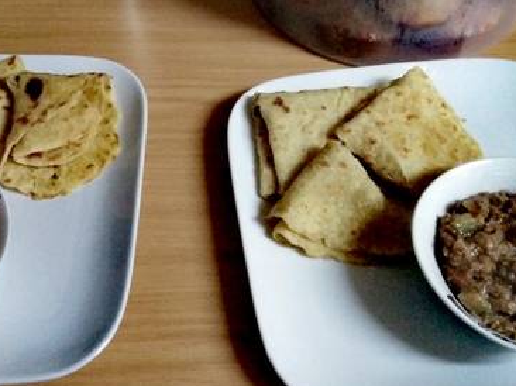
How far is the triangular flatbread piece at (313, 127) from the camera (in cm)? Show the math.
Edges: (255, 95), (373, 95)
Actual size ≈ 11.6 cm
Size in pixels = 373 − 255 = 118 px
Focal length ≈ 670 px
Depth = focal length × actual size / size in pixels = 670 × 11.6 / 118 = 65.9 cm
